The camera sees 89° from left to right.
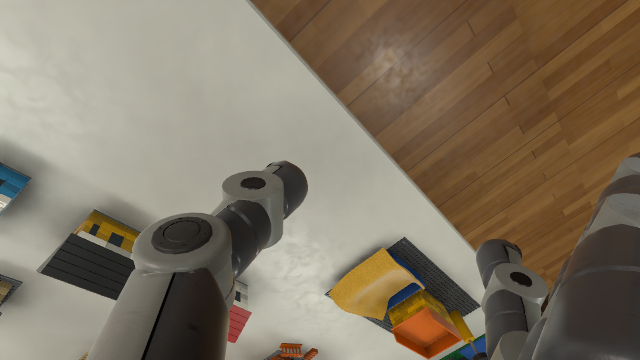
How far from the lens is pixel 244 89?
0.381m

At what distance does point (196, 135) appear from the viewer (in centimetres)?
40.1

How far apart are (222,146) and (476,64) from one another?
1.225 metres

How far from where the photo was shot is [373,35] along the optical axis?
3.790 ft

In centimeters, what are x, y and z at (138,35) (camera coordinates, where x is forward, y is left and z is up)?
(33.0, 18.4, 14.6)

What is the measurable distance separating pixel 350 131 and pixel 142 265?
0.370 m

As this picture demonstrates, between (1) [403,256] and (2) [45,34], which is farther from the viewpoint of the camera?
(1) [403,256]

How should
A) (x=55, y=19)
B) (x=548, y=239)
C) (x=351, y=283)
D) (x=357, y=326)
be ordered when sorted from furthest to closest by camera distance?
(x=548, y=239)
(x=357, y=326)
(x=351, y=283)
(x=55, y=19)

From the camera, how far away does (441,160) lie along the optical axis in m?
1.535

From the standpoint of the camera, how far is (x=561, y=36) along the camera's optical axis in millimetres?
1296

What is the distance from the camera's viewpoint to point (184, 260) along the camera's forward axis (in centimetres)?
9.2

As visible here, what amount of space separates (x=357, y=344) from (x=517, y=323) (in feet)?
2.358

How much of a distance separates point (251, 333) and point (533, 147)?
5.210 feet

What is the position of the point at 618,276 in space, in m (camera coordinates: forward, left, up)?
(0.058, -0.053, -0.017)

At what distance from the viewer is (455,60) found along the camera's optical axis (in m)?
1.267

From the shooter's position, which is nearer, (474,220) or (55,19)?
(55,19)

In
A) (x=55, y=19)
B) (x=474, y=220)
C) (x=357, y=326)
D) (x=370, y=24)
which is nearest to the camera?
(x=55, y=19)

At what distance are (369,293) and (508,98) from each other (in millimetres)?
1215

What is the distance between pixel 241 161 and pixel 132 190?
14.6 centimetres

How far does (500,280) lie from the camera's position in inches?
5.57

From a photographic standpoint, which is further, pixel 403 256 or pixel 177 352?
pixel 403 256

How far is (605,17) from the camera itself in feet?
4.219

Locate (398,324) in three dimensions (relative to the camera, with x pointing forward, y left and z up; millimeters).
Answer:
(618, -149, -274)
